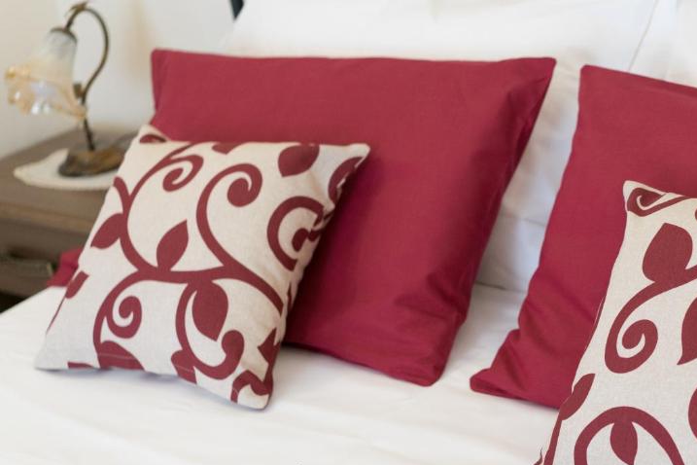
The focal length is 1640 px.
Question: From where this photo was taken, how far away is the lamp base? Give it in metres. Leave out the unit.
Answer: 2.97

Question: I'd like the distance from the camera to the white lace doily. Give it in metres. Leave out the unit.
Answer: 2.95

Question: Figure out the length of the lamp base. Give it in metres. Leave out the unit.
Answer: 0.12

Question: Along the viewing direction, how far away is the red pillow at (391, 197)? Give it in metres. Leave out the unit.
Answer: 2.30

